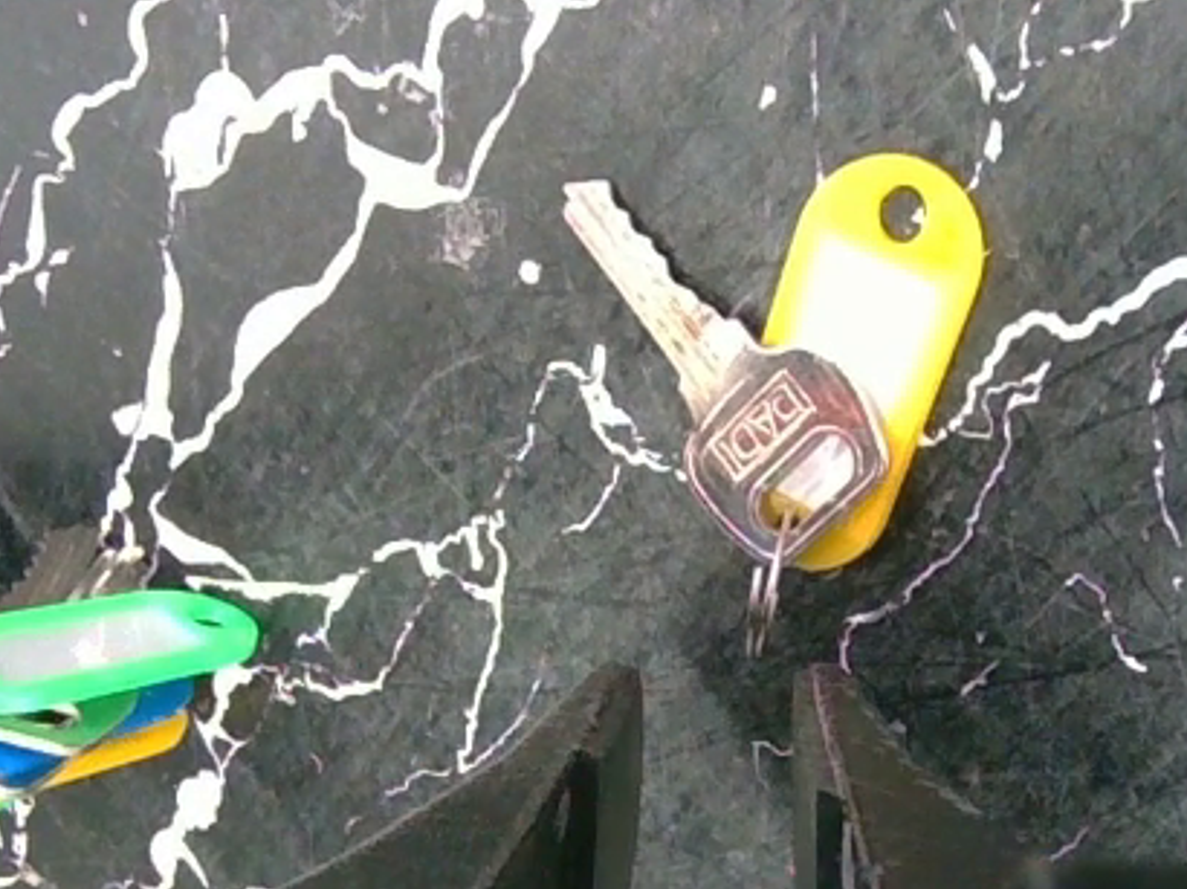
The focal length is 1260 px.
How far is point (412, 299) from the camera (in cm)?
16.9
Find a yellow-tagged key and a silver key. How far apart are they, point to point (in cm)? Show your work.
Yellow-tagged key: pixel (878, 296), depth: about 13.8 cm
Silver key: pixel (786, 458), depth: about 14.7 cm
Gap across the image: about 2.0 cm
Depth gap = 14.7 - 13.8 = 0.9 cm
Total distance = sqrt(gap across the image^2 + depth gap^2) = sqrt(2.0^2 + 0.9^2) = 2.2 cm
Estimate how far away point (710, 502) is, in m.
0.15
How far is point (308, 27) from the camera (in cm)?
16.6
